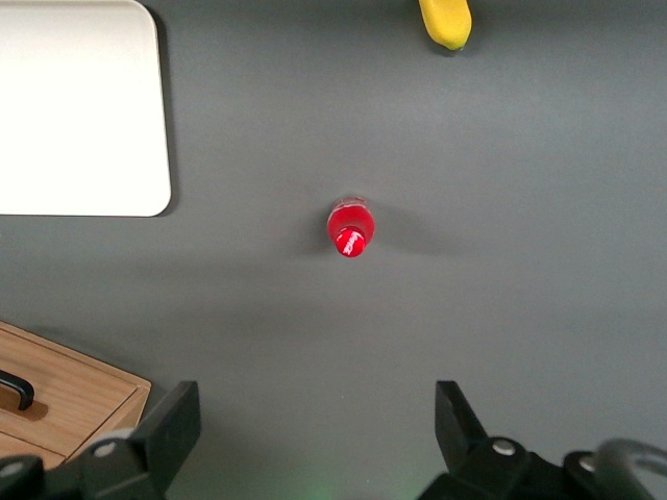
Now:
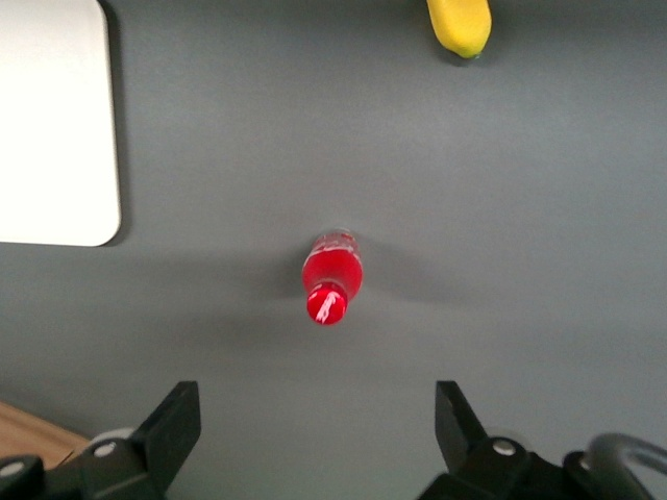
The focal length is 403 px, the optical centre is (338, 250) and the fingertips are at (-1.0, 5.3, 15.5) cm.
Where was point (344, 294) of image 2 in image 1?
[363, 235]
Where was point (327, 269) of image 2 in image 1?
[349, 218]
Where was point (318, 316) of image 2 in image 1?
[345, 250]
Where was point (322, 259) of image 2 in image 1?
[344, 212]
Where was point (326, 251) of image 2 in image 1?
[346, 207]
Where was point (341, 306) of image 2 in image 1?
[361, 243]
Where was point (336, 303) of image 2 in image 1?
[358, 240]
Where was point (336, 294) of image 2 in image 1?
[357, 234]
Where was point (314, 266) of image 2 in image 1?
[338, 217]
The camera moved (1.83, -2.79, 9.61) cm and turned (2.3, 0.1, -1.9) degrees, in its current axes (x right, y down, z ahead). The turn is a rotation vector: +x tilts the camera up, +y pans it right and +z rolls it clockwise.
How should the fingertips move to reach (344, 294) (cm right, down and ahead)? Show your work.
In image 1: (363, 235)
Lens distortion: small
With the camera's turn undone = (363, 235) rotated by (-2.3, -0.1, 1.9) degrees = (362, 252)
Parallax in y = 252 − 294 = -42 px
Pixels from centre = 252 − 250 = 2 px
Depth = (focal length × move down − pixels from centre × move ahead) / parallax = (403 × (-2.79) − 2 × 9.61) / (-42) = (-1124.37 − 19.22) / (-42) = -1143.59 / (-42) = 27.2 cm
Right of the camera = (x − centre x) × depth / focal length = (344 − 338) × 27.2 / 403 = 0.4 cm
Down from the camera = (y − centre y) × depth / focal length = (294 − 250) × 27.2 / 403 = 3.0 cm
Offset = (right, down, depth) − fingertips = (0.4, 3.0, 27.2) − (-1.0, 5.3, 15.5) = (1.4, -2.3, 11.7) cm
Between the fingers? no
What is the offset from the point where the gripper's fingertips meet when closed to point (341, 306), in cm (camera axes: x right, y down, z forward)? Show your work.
In image 1: (361, 243)
Lens distortion: small
With the camera's turn undone = (361, 243) rotated by (-2.3, -0.1, 1.9) degrees = (360, 260)
Parallax in y = 260 − 306 = -46 px
Pixels from centre = 260 − 250 = 10 px
Depth = (focal length × move down − pixels from centre × move ahead) / parallax = (403 × (-2.79) − 10 × 9.61) / (-46) = (-1124.37 − 96.1) / (-46) = -1220.47 / (-46) = 26.5 cm
Right of the camera = (x − centre x) × depth / focal length = (341 − 338) × 26.5 / 403 = 0.2 cm
Down from the camera = (y − centre y) × depth / focal length = (306 − 250) × 26.5 / 403 = 3.7 cm
Offset = (right, down, depth) − fingertips = (0.2, 3.7, 26.5) − (-1.0, 5.3, 15.5) = (1.2, -1.6, 11.0) cm
Between the fingers? no
